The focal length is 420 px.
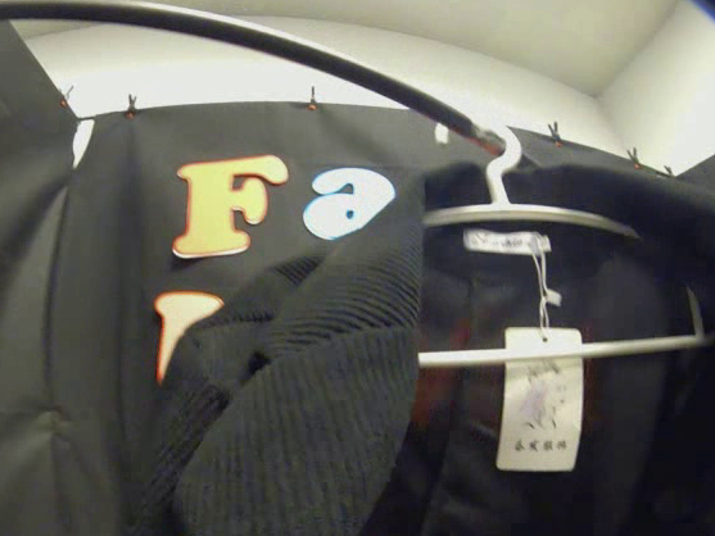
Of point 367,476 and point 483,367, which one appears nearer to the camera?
point 367,476

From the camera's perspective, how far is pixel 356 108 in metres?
1.147

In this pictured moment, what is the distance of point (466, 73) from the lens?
1916mm

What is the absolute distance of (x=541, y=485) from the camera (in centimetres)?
18.7

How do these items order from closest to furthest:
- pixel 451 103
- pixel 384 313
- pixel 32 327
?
pixel 384 313
pixel 451 103
pixel 32 327

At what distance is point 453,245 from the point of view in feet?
0.824

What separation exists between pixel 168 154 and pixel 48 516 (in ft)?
3.650

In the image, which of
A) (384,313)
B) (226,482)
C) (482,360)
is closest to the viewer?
(226,482)

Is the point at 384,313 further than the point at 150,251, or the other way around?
the point at 150,251

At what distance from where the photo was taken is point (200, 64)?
53.85 inches

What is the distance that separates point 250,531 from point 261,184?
98.4 cm

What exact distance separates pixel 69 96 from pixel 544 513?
1.625 m

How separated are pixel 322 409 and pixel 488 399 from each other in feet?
0.449

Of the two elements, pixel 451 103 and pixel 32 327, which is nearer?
pixel 451 103

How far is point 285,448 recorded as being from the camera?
0.100 m

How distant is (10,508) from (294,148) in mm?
1210

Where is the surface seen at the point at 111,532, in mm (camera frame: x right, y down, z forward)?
(-538, 698, 633)

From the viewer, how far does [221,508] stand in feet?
0.279

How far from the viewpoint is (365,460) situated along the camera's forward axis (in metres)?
0.103

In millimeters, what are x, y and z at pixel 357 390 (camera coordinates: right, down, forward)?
(1, 41, 119)

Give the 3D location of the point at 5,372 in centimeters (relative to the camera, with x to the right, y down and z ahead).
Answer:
(-72.4, 22.6, 59.6)

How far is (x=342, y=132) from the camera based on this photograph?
3.578 feet

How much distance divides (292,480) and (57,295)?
97.8 centimetres
